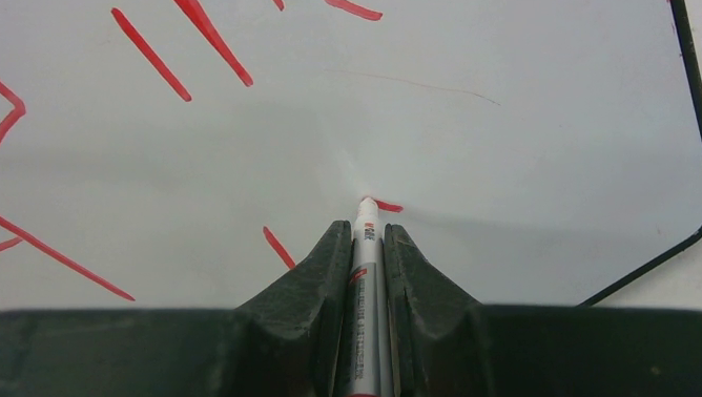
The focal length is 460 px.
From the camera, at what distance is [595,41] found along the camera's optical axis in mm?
173

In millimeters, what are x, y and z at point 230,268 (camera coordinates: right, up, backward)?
(-50, -29, -196)

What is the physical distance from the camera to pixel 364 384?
0.080 m

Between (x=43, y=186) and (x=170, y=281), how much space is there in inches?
2.32

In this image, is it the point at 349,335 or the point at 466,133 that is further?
the point at 466,133

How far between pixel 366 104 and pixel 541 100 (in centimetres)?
7.4

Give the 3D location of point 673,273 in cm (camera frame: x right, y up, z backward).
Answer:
(18.4, -4.3, -25.0)

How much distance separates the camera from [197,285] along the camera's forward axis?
0.197 m

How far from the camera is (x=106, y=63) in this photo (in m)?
0.153

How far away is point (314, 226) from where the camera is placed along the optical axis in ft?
0.632

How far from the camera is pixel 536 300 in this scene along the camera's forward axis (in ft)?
0.778

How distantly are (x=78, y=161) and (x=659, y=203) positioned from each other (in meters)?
0.258

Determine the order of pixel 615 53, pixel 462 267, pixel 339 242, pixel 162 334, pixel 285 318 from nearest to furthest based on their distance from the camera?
pixel 162 334, pixel 285 318, pixel 339 242, pixel 615 53, pixel 462 267

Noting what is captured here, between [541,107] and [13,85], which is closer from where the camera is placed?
[13,85]

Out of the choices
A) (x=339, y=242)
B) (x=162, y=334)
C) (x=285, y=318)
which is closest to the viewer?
(x=162, y=334)

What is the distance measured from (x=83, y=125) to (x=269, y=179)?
66 millimetres

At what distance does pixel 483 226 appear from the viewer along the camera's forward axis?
0.207 metres

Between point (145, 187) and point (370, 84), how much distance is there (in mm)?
92

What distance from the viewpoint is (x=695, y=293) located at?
0.243 meters

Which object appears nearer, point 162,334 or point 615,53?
point 162,334

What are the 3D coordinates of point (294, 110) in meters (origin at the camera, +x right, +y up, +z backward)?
(-0.021, 0.033, -0.169)

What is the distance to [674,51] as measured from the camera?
0.586ft

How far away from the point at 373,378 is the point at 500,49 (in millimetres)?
136
